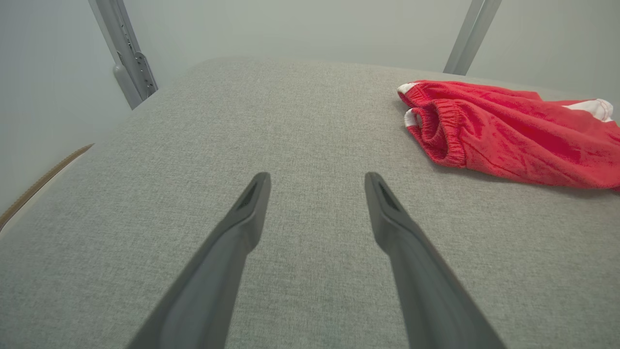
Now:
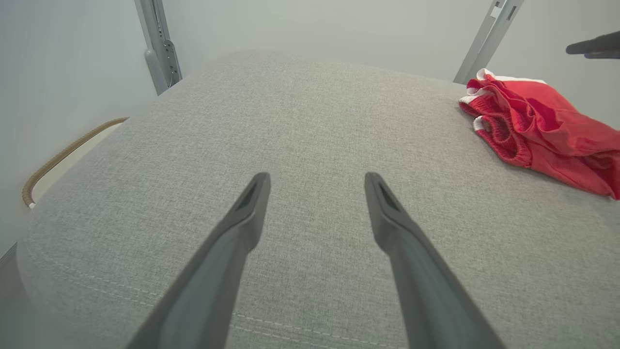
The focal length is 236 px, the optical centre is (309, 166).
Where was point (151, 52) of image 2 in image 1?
[120, 68]
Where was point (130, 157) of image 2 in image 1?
[74, 211]
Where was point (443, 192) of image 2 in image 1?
[450, 218]
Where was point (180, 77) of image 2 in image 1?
[156, 89]
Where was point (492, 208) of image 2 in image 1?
[509, 232]
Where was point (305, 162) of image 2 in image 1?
[282, 197]
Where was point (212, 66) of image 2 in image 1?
[178, 81]
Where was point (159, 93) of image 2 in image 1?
[133, 107]
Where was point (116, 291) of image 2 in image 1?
out of view
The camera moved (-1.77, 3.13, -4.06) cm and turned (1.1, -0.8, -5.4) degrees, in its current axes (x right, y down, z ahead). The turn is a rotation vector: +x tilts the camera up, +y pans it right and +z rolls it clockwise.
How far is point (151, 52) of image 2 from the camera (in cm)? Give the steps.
Same point in image 1: (120, 68)
Lens distortion: too large to triangulate
Depth by eye ≈ 69.9 cm
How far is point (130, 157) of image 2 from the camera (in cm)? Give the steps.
Same point in image 1: (74, 211)
Lens distortion: too large to triangulate
Depth by eye ≈ 22.9 cm
